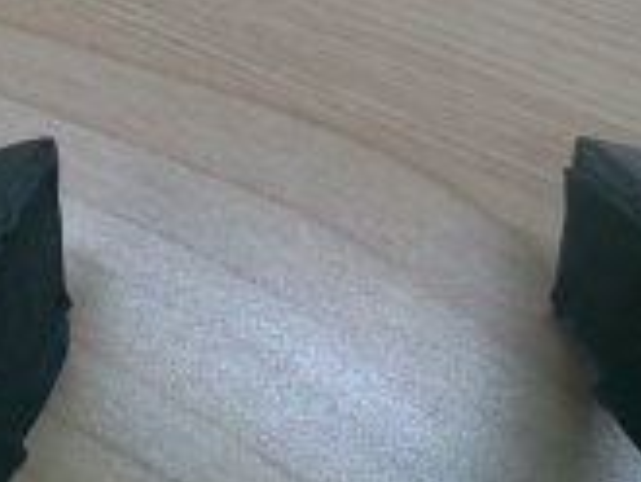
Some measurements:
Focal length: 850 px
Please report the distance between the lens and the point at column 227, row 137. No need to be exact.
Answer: about 0.12 m
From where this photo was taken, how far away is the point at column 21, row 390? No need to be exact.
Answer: about 0.08 m
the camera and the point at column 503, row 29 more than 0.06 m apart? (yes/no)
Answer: yes
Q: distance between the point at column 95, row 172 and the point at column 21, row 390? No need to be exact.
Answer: about 0.04 m
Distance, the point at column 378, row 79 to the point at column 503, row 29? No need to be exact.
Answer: about 0.02 m
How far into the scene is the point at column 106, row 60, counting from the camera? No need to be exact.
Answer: about 0.12 m
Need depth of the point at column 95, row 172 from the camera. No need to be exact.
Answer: about 0.12 m
